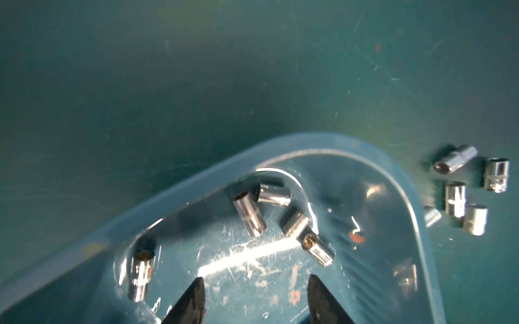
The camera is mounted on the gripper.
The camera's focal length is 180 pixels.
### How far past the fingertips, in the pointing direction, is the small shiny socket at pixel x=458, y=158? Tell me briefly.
Around 0.070 meters to go.

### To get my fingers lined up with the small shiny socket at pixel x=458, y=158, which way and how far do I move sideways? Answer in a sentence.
It comes to 0.160 meters right.

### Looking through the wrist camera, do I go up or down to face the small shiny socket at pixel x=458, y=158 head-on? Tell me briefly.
Up, in the camera frame.

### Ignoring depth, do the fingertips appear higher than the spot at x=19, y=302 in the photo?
Yes.

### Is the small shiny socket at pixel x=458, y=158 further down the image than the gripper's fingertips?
No.

